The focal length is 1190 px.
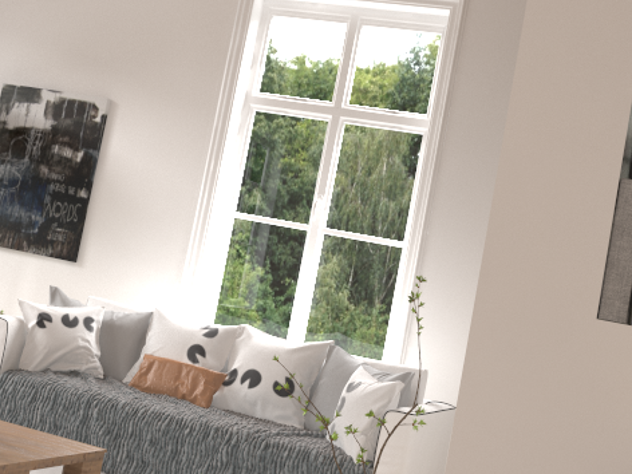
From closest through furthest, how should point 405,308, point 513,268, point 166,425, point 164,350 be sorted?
point 513,268
point 166,425
point 164,350
point 405,308

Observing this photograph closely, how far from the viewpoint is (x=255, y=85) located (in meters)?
6.37

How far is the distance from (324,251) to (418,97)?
93cm

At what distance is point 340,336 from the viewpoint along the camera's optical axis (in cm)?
612

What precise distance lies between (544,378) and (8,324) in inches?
132

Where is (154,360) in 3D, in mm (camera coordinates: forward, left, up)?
(5287, 717, -547)

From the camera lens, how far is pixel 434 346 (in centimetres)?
577

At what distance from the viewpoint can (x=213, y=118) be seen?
20.4ft

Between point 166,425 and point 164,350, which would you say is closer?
point 166,425

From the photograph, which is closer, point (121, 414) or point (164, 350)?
point (121, 414)

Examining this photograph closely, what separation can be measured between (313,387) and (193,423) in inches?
27.2

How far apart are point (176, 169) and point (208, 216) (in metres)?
0.31

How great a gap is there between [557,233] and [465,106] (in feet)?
11.7

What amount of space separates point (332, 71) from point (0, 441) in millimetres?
2924

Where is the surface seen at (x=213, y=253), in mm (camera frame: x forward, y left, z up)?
(6328, 547, -88)

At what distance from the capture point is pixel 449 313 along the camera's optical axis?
18.9 ft

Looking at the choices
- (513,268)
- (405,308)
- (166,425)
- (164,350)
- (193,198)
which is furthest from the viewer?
(193,198)

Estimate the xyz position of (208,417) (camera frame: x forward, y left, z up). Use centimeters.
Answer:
(493, 45, -74)

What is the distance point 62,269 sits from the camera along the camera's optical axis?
640 cm

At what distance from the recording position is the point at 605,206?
2.31m

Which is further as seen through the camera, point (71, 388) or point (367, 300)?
point (367, 300)

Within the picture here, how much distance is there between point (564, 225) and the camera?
2.33 metres

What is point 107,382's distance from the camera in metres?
5.30
